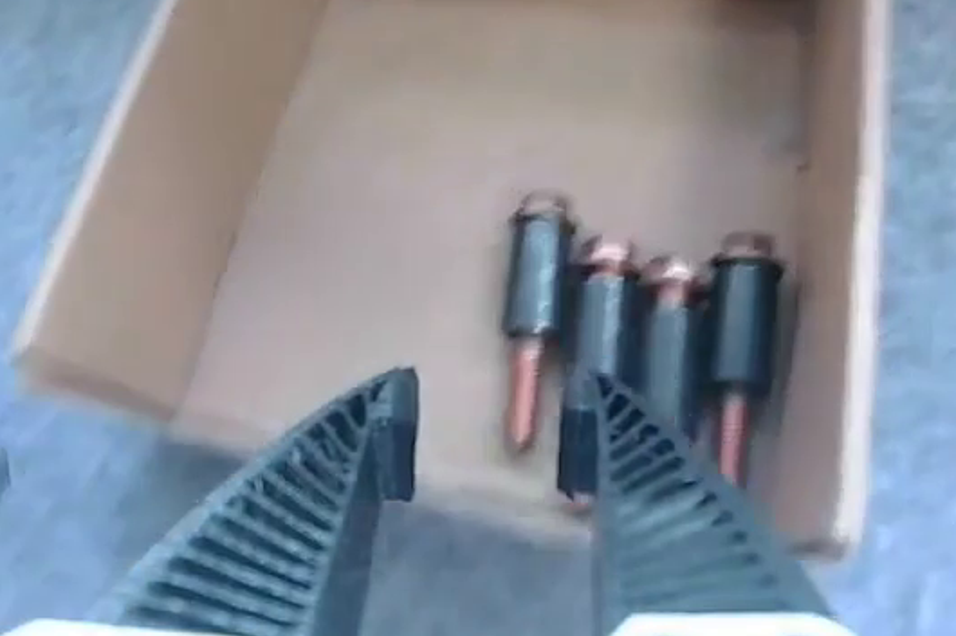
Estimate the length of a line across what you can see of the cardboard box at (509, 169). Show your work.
True size ≈ 19.5 cm
Opposite edges: (98, 143), (881, 193)
Size in the image = sqrt((881 - 98)^2 + (193 - 143)^2) = 785 px
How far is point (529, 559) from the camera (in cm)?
22.2
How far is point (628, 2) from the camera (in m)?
0.296
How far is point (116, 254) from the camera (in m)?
0.223
